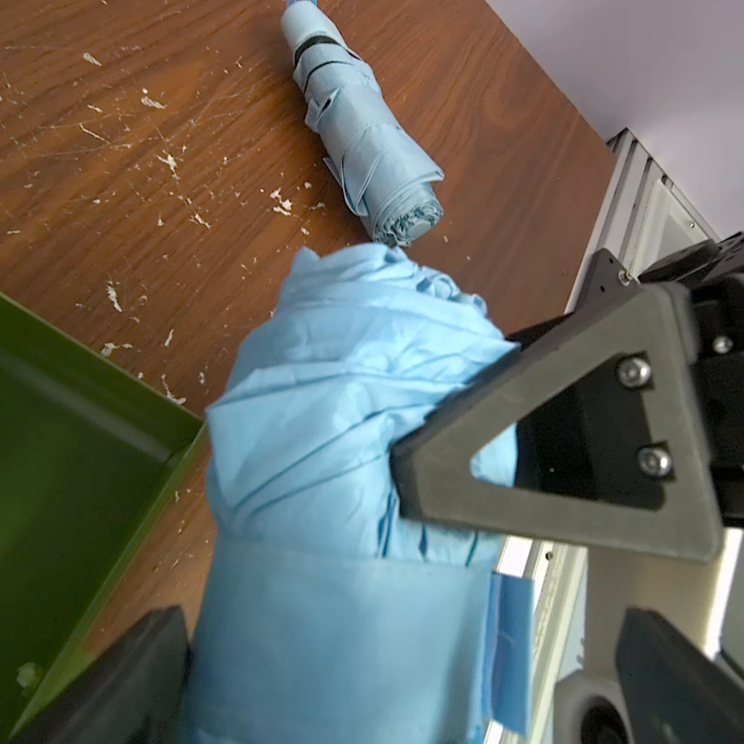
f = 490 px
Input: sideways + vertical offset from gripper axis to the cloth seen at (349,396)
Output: 1 centimeter left, then 4 centimeters up.
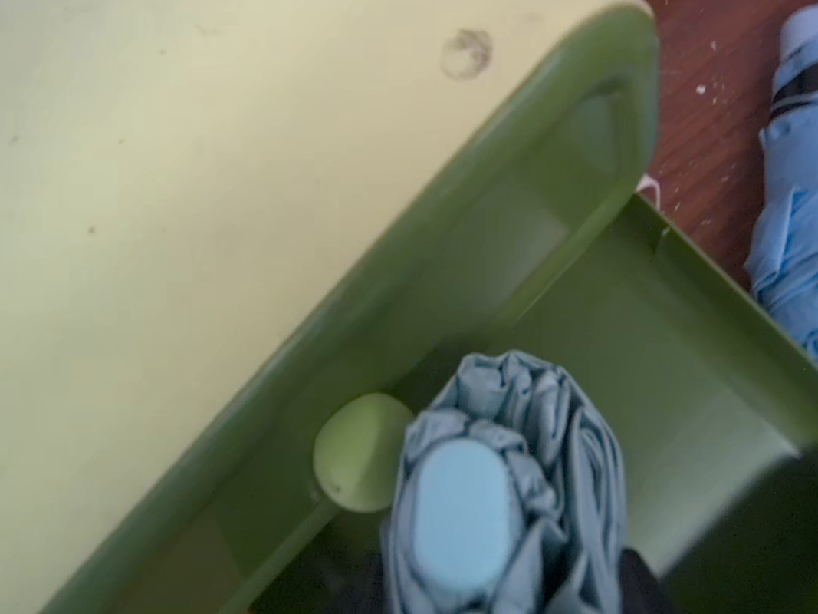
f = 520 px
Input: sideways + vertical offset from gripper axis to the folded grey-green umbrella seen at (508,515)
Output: 0 centimeters right, then 3 centimeters up.
